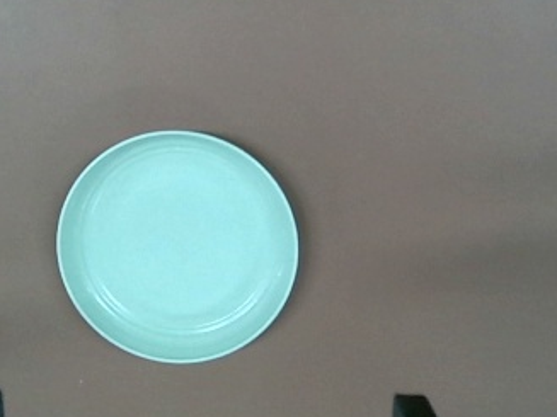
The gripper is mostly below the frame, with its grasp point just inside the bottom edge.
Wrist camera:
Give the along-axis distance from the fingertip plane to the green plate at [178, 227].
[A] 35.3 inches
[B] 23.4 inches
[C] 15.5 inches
C
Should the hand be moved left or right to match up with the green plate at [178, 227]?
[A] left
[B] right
A
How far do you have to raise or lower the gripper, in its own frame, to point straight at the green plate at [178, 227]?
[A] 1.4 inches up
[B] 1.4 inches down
B
